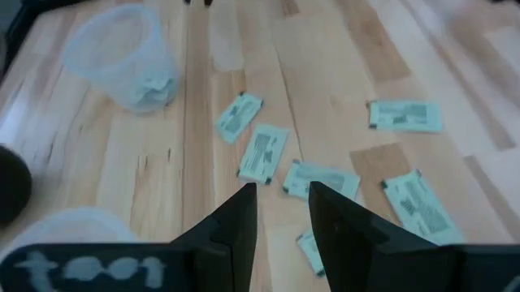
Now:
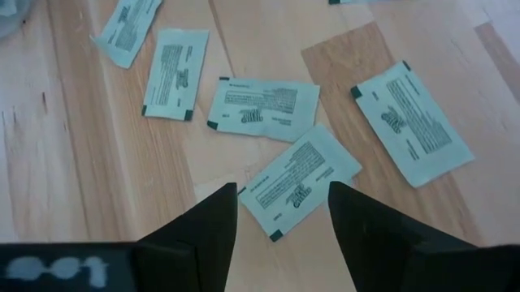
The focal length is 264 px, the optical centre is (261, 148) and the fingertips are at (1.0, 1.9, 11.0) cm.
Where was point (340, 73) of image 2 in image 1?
[374, 170]
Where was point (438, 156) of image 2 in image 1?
[438, 235]
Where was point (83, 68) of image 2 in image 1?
[200, 138]
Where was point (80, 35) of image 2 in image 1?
[203, 118]
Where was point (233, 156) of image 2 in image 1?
[296, 213]
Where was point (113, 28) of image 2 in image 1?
[225, 118]
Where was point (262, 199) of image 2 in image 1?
[314, 244]
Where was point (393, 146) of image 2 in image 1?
[408, 224]
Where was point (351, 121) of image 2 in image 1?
[380, 202]
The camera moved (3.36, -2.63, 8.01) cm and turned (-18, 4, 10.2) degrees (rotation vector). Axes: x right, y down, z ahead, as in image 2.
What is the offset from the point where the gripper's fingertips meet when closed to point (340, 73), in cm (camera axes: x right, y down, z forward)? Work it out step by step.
In image 1: (374, 170)
Lens distortion: small
Corrected for the turn = (374, 170) rotated by (18, -4, -10.2) degrees = (351, 68)
Shift in x = 351 - 340 = 11 px
Pixels from centre = 351 - 261 = 90 px
Depth = (focal length * move right - pixels from centre * move ahead) / shift = (264 * 3.36 - 90 * 8.01) / 11 = (887.04 - 720.9) / 11 = 166.14 / 11 = 15.1 cm
Right of the camera = (x - centre x) * depth / focal length = (340 - 261) * 15.1 / 264 = 4.5 cm
Down from the camera = (y - centre y) * depth / focal length = (73 - 148) * 15.1 / 264 = -4.3 cm
From the fingertips = (right, down, depth) - fingertips = (4.5, -4.3, 15.1) - (1.0, 1.9, 11.0) = (3.5, -6.2, 4.1) cm
Between the fingers? no
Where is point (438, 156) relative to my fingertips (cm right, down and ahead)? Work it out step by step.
In image 1: (438, 235)
Lens distortion: small
Corrected for the turn = (438, 235) rotated by (18, -4, -10.2) degrees = (412, 119)
Shift in y = 119 - 156 = -37 px
Pixels from centre = 119 - 148 = -29 px
Depth = (focal length * move down - pixels from centre * move ahead) / shift = (264 * (-2.63) - (-29) * 8.01) / (-37) = (-694.32 - (-232.29)) / (-37) = -462.03 / (-37) = 12.5 cm
Right of the camera = (x - centre x) * depth / focal length = (438 - 261) * 12.5 / 264 = 8.4 cm
Down from the camera = (y - centre y) * depth / focal length = (156 - 148) * 12.5 / 264 = 0.4 cm
From the fingertips = (right, down, depth) - fingertips = (8.4, 0.4, 12.5) - (1.0, 1.9, 11.0) = (7.4, -1.5, 1.5) cm
Between the fingers? no
